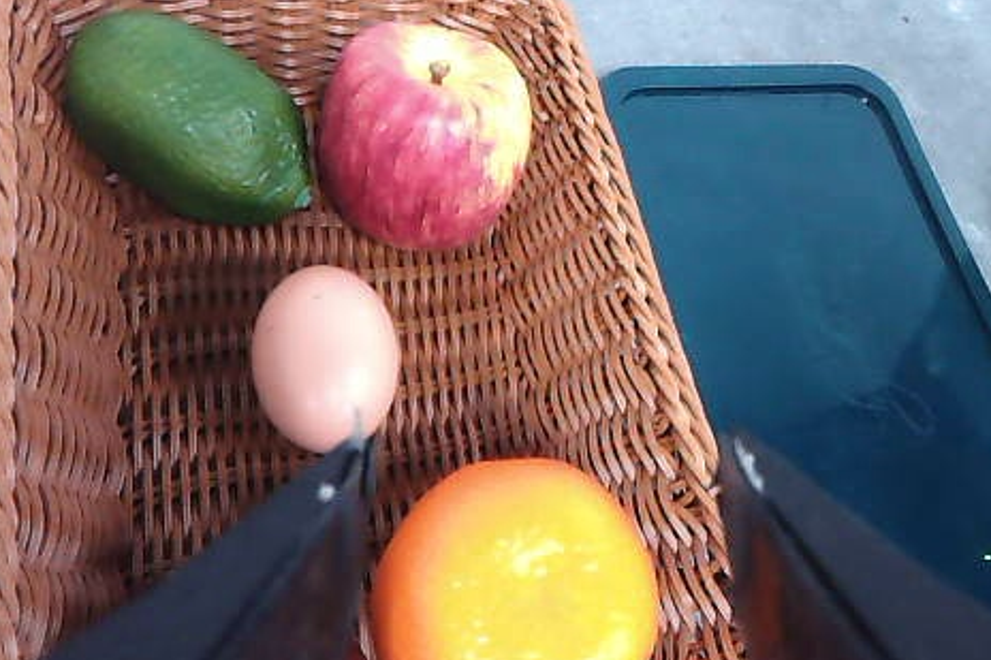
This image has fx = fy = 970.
In reality, the apple is 6.8 centimeters wide.
A gripper closing on the avocado needs an opening of about 5.1 centimeters.
As for the egg and the orange, the farther away is the egg.
